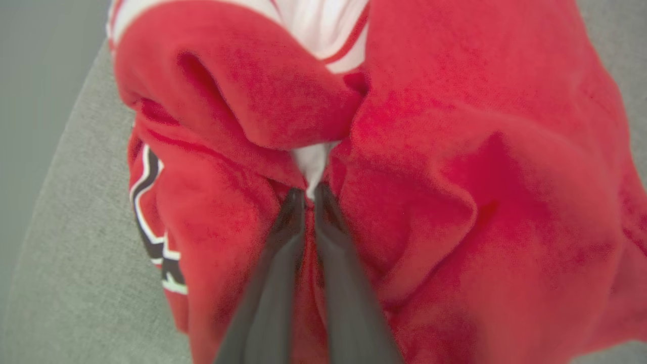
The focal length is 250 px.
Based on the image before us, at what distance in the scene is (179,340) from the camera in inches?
4.99

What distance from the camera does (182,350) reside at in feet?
0.41

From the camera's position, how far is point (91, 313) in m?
0.14

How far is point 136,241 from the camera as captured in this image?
5.22 inches

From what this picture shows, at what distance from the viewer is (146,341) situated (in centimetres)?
13.0

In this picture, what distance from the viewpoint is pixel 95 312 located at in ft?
0.45

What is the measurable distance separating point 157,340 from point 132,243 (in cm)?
5.4

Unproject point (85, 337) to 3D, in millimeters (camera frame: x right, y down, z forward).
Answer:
(-139, 96, 137)

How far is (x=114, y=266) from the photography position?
0.13 meters

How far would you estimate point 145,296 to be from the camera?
0.13 m

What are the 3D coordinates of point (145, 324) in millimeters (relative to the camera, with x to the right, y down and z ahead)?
(-95, 81, 130)
